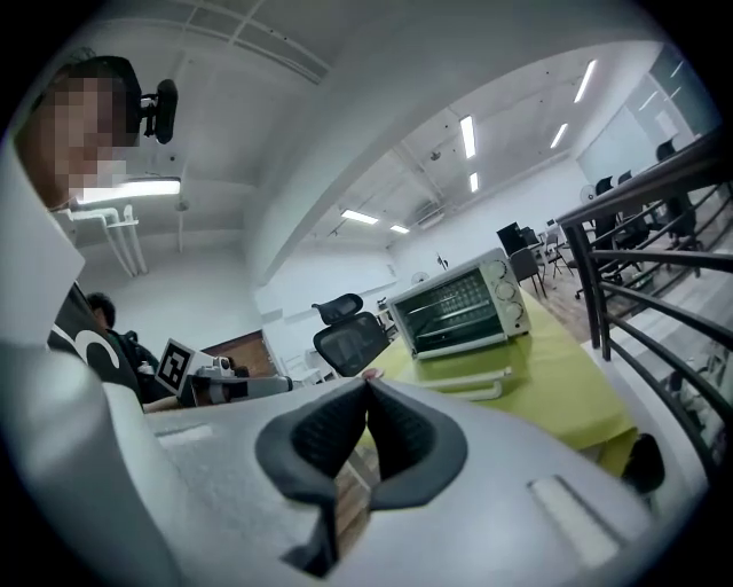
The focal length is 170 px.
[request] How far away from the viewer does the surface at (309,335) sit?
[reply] 3.34 m
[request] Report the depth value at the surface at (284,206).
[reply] 1.89 m
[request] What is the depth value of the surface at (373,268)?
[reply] 5.69 m
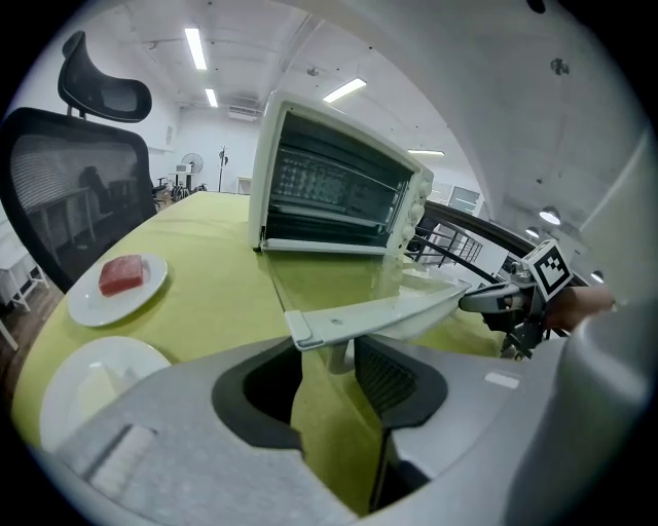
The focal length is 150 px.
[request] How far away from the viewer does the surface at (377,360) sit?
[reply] 0.08 m
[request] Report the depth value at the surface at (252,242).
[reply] 0.25 m
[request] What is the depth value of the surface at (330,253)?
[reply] 0.38 m
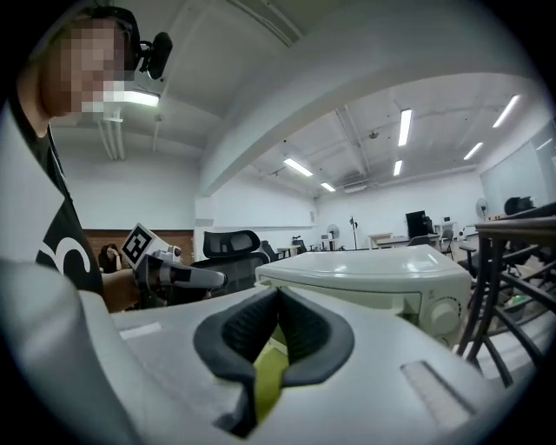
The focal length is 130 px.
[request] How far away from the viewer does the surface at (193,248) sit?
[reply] 2.59 m
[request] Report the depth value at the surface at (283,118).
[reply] 1.10 m
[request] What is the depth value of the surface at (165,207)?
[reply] 2.22 m
